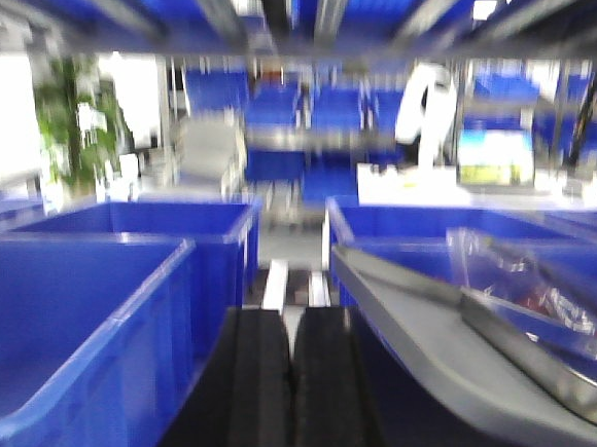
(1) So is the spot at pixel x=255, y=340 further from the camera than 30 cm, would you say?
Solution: No.
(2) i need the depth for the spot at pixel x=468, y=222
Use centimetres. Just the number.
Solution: 99.3
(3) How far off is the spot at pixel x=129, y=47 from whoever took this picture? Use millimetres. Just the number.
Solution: 976
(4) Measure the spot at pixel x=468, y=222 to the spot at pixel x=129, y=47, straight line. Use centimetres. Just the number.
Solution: 73.9
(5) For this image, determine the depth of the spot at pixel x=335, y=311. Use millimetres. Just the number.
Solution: 118
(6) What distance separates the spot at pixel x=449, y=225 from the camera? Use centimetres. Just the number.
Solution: 101.3
